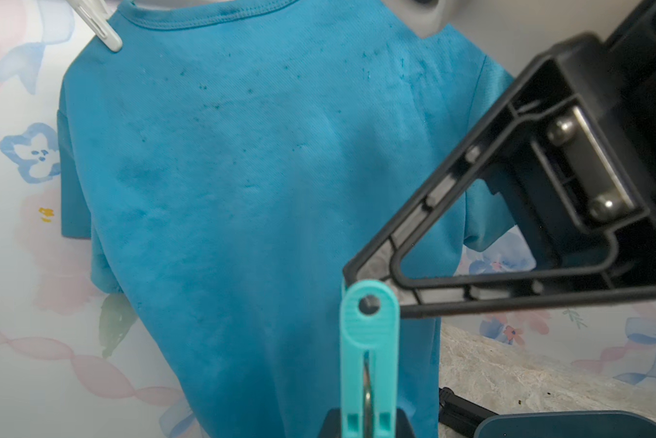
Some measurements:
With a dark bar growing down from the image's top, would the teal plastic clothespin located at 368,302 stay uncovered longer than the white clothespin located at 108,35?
yes
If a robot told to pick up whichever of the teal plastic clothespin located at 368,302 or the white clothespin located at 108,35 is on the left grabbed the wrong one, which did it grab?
the teal plastic clothespin
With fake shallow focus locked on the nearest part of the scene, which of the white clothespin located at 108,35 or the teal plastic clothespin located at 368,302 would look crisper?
the teal plastic clothespin
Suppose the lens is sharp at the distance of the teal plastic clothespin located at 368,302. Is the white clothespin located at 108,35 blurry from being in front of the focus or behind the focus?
behind the focus
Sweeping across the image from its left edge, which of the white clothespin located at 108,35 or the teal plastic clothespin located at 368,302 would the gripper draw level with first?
the white clothespin
